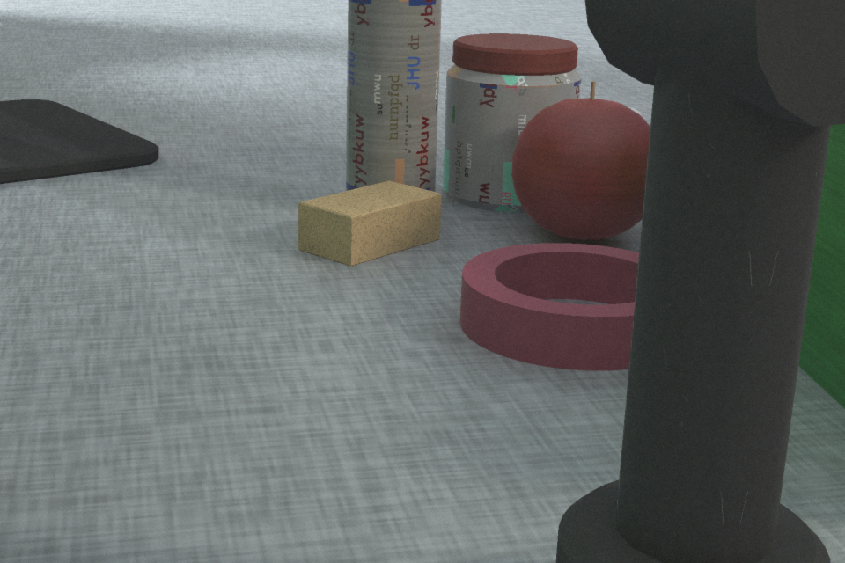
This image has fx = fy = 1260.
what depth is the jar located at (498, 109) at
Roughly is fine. ~0.74 m
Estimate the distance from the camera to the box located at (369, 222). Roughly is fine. ~0.65 m
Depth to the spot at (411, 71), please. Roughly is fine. ~0.70 m
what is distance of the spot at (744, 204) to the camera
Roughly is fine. ~0.28 m
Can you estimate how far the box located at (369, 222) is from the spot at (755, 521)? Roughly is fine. ~0.37 m
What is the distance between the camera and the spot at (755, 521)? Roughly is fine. ~0.31 m
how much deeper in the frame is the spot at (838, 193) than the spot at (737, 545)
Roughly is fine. ~0.19 m
